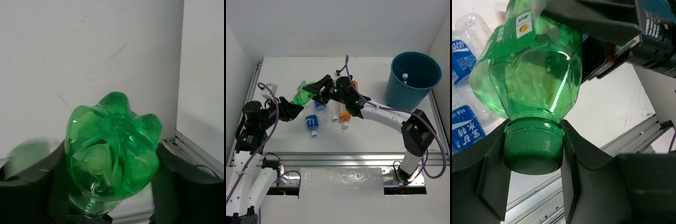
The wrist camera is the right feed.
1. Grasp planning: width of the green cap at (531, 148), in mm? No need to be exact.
27 millimeters.
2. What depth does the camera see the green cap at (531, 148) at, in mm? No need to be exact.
101 millimeters.
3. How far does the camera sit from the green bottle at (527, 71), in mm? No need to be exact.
132 millimeters.
